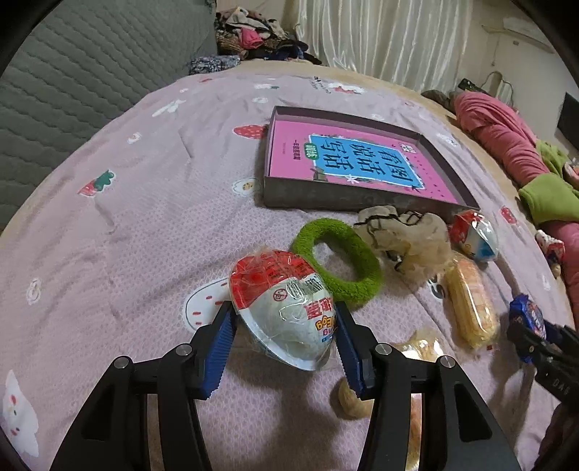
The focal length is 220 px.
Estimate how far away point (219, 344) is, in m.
0.084
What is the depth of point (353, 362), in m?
0.074
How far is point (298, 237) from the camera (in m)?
0.180
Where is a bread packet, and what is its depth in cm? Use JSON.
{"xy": [470, 303], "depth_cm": 13.4}
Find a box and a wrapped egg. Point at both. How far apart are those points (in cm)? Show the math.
Box: pixel (362, 159), depth ≈ 30.0 cm
Wrapped egg: pixel (286, 308), depth ≈ 9.4 cm
Difference across the image ≈ 19.3 cm
Depth difference = 30.0 - 9.4 = 20.6 cm
Total distance = √(difference across the image² + depth difference²) = √(19.3² + 20.6²) = 28.2 cm
